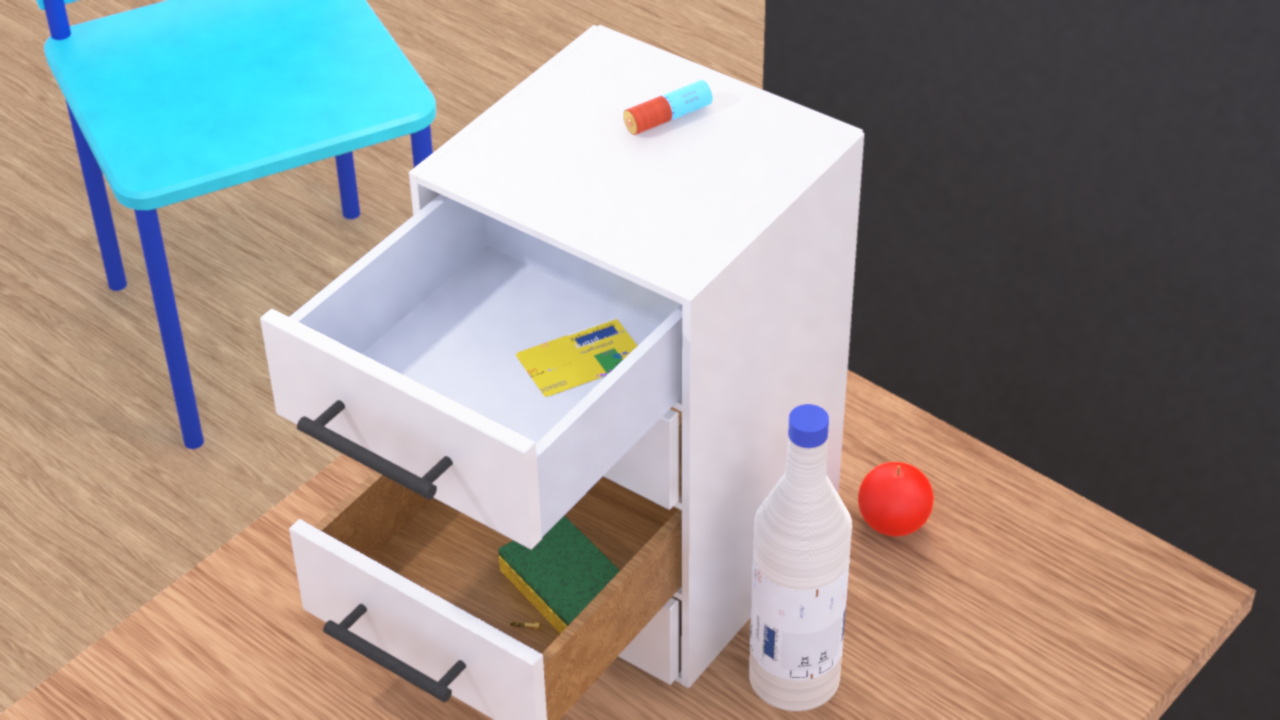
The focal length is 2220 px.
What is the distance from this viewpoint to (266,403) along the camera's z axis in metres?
3.20

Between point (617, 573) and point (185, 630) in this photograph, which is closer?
point (617, 573)

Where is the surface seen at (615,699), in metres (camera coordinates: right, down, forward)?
(-0.020, 0.282, 1.844)

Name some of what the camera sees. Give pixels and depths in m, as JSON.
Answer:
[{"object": "battery", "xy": [667, 107], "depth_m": 1.697}, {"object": "sponge", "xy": [558, 572], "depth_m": 1.760}]

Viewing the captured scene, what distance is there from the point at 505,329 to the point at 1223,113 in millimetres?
720

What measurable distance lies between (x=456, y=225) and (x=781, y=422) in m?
0.31

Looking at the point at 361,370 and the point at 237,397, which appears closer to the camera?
the point at 361,370

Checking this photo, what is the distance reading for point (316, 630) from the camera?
6.243 feet

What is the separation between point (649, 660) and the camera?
184.1 centimetres

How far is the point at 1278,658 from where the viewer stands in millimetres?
2327

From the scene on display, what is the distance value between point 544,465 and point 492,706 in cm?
26.3

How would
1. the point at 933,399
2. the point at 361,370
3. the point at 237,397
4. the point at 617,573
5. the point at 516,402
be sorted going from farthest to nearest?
the point at 237,397
the point at 933,399
the point at 617,573
the point at 516,402
the point at 361,370

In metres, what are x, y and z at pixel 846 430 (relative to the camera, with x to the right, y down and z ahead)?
(0.192, 0.066, 2.073)

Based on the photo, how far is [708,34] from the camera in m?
3.87

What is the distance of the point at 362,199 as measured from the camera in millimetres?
3543

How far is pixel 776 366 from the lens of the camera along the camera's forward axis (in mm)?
1736

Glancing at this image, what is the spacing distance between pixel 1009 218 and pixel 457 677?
0.85 meters

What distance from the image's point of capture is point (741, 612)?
1.89 meters
